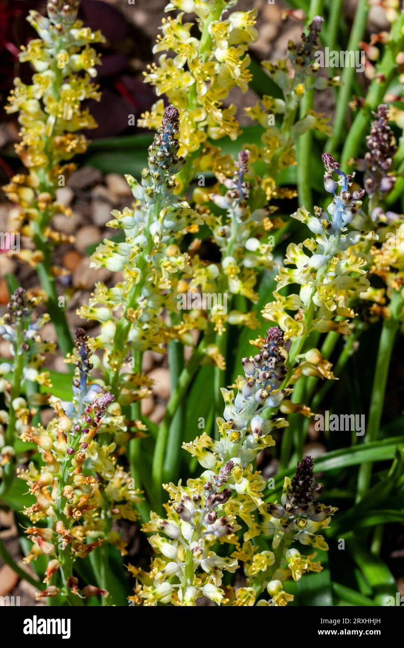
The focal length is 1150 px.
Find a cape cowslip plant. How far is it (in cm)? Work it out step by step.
Pixel: (319, 282)
Edge pixels: (283, 464), (343, 174)
Size in the image = sqrt((343 - 283)**2 + (464 - 174)**2) = 296 px
Real size ~ 13.8 cm
Distance = focal length * real size / size in the image = 1150 * 13.8 / 296 = 53.6 cm
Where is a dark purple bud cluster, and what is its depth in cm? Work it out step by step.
Pixel: (379, 154)
Edge pixels: (377, 192), (382, 104)
Size in the image = sqrt((382 - 377)**2 + (192 - 104)**2) = 88 px
Real size ~ 4.9 cm
Distance = focal length * real size / size in the image = 1150 * 4.9 / 88 = 64.0 cm
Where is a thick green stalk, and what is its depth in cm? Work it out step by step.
Pixel: (169, 419)
Edge pixels: (154, 506), (205, 336)
Size in the image = sqrt((205 - 154)**2 + (506 - 336)**2) = 177 px
Real size ~ 10.1 cm
Distance = focal length * real size / size in the image = 1150 * 10.1 / 177 = 65.6 cm
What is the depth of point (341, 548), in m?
0.688
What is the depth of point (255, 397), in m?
0.522
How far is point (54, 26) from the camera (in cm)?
63.0
